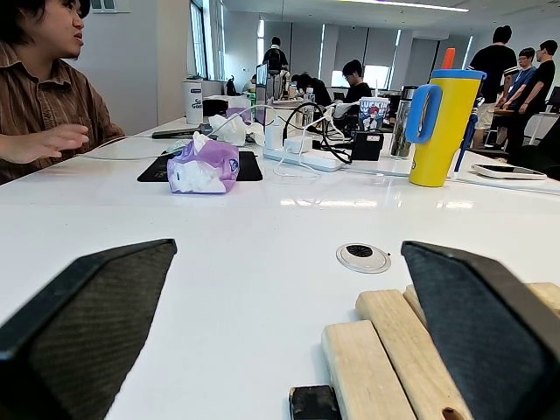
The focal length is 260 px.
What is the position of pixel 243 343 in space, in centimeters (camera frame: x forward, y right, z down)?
(19.6, -3.1, 8.5)

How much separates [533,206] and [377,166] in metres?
0.32

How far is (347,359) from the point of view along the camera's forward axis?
162 mm

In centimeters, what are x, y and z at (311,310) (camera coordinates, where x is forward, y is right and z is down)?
(22.8, 2.2, 7.1)

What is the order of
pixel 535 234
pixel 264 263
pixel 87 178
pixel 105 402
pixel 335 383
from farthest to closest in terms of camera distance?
1. pixel 87 178
2. pixel 535 234
3. pixel 264 263
4. pixel 335 383
5. pixel 105 402

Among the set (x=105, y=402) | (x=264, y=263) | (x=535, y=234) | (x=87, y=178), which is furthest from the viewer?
(x=87, y=178)

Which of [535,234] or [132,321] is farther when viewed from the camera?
[535,234]

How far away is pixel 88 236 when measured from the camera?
319 millimetres

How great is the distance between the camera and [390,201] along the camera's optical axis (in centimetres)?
46.8

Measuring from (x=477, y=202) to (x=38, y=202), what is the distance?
0.73 meters

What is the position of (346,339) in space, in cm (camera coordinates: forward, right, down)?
(17.5, 4.1, 7.3)

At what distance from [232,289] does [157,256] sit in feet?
0.57

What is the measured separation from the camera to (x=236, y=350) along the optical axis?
0.19 metres

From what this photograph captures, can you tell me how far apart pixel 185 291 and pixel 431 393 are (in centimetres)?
19.9

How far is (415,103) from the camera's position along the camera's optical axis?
471 millimetres

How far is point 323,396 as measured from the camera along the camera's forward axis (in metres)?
0.15

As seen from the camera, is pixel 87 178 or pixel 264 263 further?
pixel 87 178

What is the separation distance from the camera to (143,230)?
13.34 inches

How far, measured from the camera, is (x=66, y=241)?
30.7 centimetres

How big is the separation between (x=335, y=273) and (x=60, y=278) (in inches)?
9.60

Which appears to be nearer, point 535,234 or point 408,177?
point 535,234

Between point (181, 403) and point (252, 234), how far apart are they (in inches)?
8.14

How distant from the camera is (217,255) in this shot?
0.29 metres
